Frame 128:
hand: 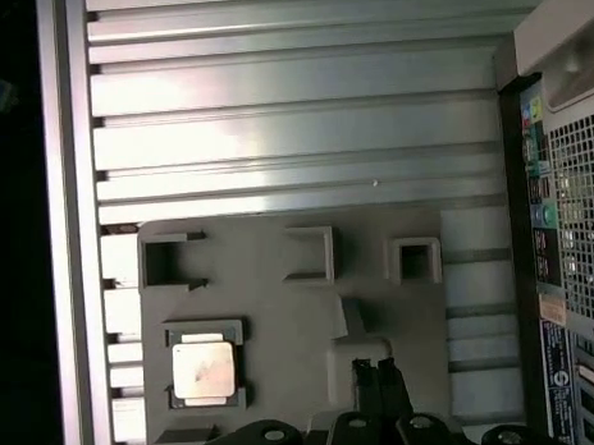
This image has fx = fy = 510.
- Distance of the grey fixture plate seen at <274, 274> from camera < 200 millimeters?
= no
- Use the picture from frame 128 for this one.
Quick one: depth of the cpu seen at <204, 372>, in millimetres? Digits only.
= 358
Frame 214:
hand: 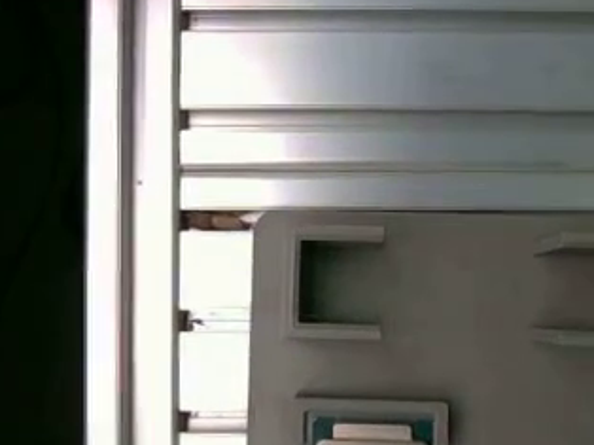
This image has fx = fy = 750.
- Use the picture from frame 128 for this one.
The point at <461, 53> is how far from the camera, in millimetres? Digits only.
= 360
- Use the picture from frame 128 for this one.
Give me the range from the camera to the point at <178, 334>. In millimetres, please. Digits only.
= 362
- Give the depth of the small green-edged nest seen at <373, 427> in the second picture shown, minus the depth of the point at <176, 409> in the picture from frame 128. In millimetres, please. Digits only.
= -90
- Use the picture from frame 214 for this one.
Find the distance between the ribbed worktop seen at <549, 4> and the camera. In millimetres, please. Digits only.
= 302
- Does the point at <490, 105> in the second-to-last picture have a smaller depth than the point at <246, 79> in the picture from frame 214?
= no
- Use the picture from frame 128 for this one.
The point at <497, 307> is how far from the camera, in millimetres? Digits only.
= 360
